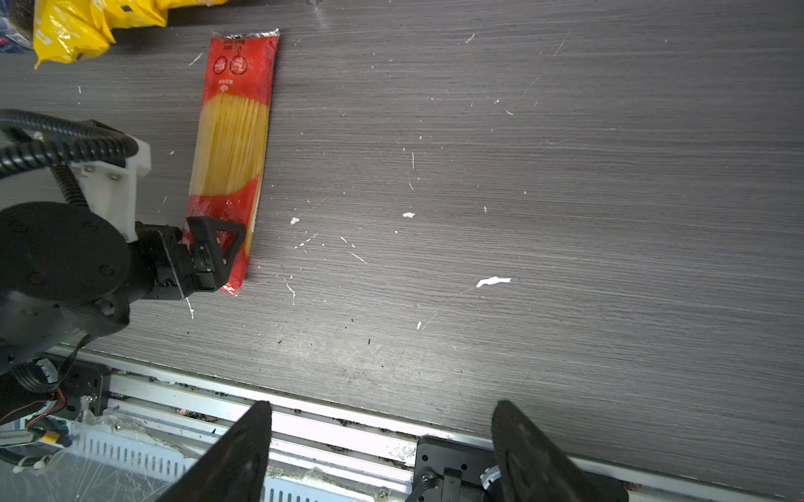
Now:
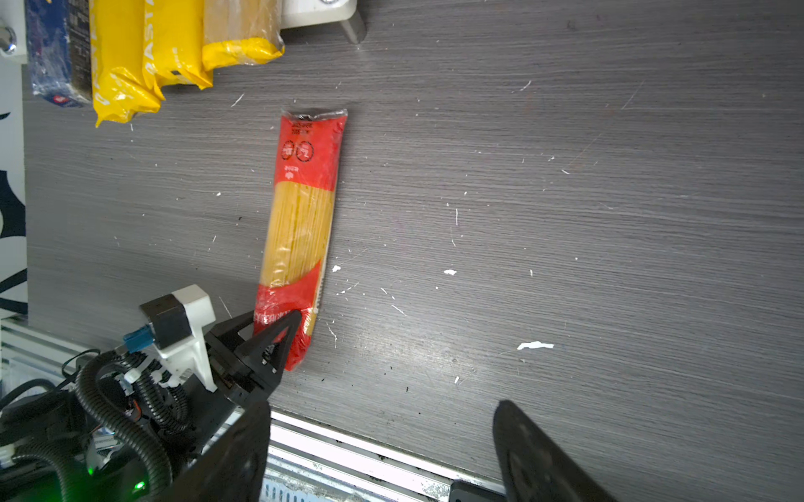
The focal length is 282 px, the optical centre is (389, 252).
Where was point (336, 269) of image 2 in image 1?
[294, 221]
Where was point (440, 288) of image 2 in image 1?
[400, 232]
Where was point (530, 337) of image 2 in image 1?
[488, 273]
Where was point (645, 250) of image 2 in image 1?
[585, 180]
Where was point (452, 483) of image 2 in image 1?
[419, 440]
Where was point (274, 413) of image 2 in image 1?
[228, 387]
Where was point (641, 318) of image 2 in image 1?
[587, 244]
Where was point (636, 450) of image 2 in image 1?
[594, 377]
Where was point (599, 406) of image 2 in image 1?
[557, 336]
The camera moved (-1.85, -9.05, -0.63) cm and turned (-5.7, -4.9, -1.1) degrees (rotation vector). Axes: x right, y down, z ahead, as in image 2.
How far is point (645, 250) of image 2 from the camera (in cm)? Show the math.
In image 1: (585, 180)
Lens distortion: small
Without the rotation = (585, 180) rotated by (5.7, 4.9, 1.1) degrees = (632, 148)
Disparity in y = 148 - 250 = -102 px
Pixels from centre = 148 - 252 = -104 px
Depth = (focal length * move down - pixels from centre * move ahead) / disparity = (282 * (-9.05) - (-104) * (-0.63)) / (-102) = (-2552.1 - 65.52) / (-102) = -2617.62 / (-102) = 25.7 cm
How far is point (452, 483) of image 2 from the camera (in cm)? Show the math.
In image 1: (419, 440)
Lens distortion: small, but non-square pixels can throw off triangulation
Estimated depth: about 32.7 cm
